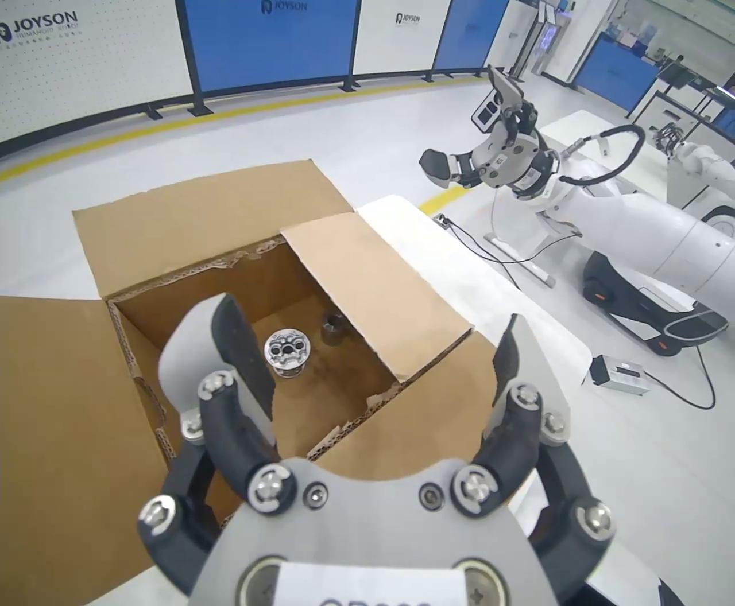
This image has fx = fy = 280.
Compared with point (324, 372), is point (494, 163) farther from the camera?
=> no
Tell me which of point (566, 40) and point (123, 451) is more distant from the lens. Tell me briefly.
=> point (566, 40)
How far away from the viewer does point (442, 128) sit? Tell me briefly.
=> Somewhere near 2.557 m.
